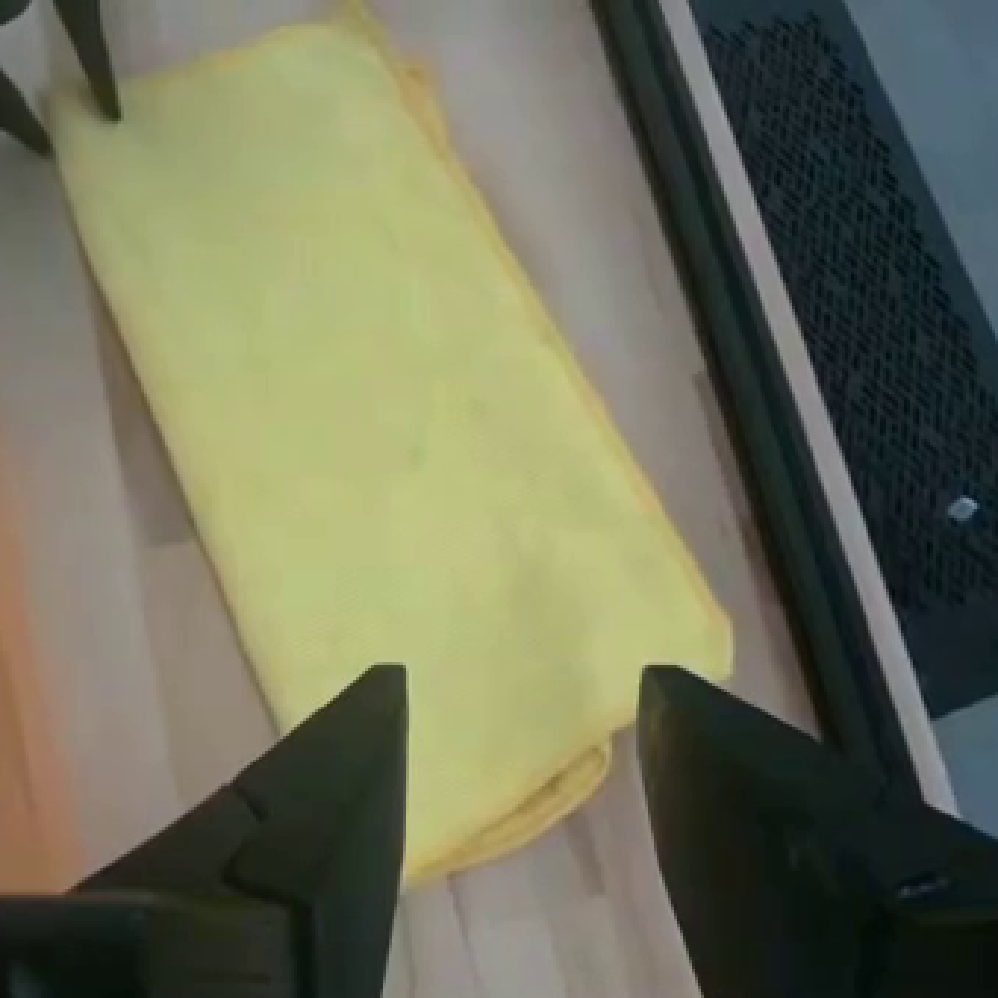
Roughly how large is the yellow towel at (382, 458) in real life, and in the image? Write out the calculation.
Physical size ≈ 30.8 cm
Edges: (168, 76), (575, 802)
Size in the image = √((575 - 168)² + (802 - 76)²) = 832 px
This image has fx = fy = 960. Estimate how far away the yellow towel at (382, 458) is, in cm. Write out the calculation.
Depth = focal length · physical size / size in the image = 960 · 30.8 / 832 = 35.5 cm
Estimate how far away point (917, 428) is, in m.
0.705
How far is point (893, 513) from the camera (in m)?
0.684
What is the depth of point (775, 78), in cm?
76.4
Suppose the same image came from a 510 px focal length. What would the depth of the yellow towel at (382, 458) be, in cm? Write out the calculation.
Depth = focal length · physical size / size in the image = 510 · 30.8 / 832 = 18.9 cm
